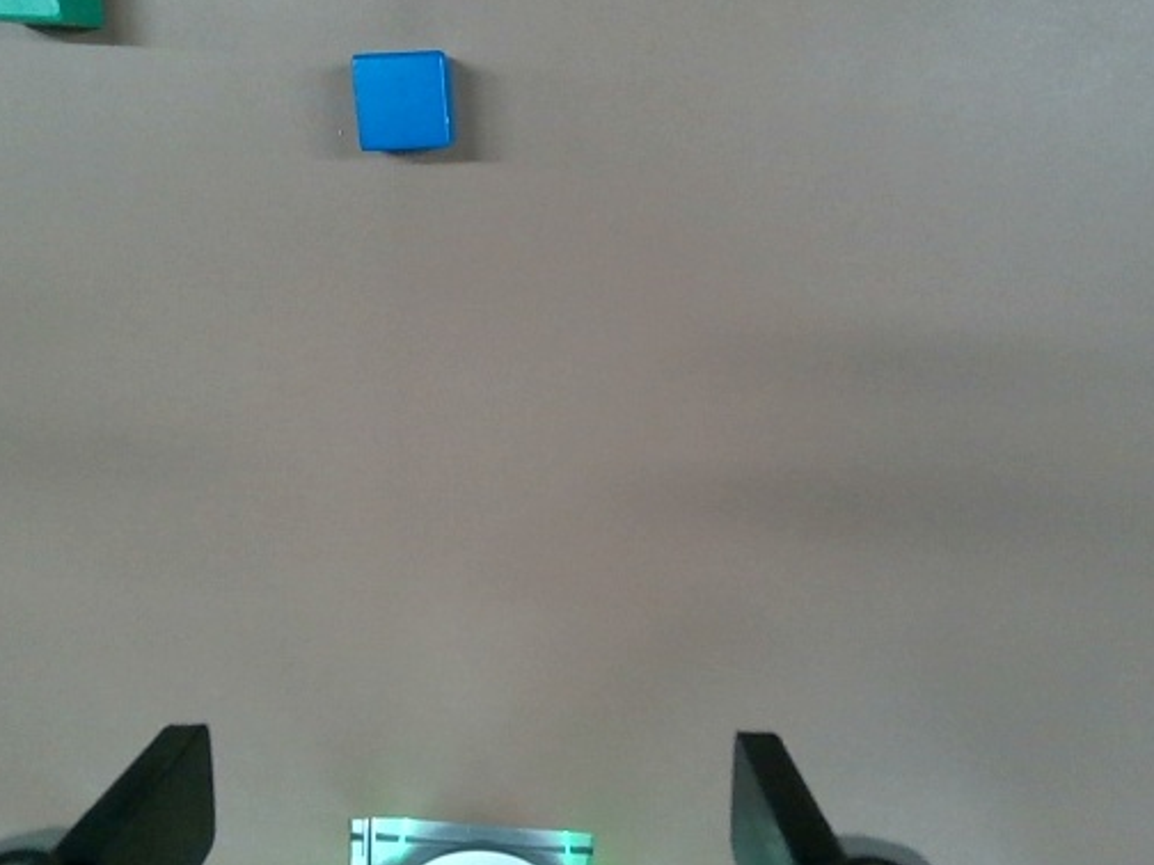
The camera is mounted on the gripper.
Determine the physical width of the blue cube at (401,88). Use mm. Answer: Around 52 mm, I'd say.
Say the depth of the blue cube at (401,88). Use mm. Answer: 474 mm.
